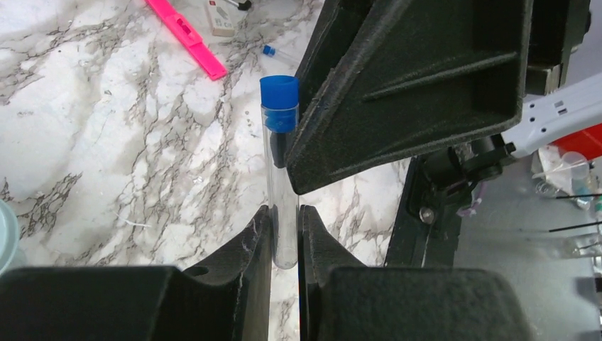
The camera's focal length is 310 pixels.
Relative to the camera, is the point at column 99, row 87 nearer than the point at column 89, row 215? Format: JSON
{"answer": false}

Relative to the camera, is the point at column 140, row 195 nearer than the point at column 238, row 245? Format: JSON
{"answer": false}

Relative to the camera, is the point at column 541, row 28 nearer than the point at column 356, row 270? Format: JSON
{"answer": false}

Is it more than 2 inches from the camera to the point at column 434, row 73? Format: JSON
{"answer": true}

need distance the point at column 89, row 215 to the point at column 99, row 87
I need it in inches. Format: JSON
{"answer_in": 6.0}

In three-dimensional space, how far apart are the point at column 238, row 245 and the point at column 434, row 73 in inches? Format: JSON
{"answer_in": 3.2}

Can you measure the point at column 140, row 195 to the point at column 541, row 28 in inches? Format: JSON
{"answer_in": 13.8}

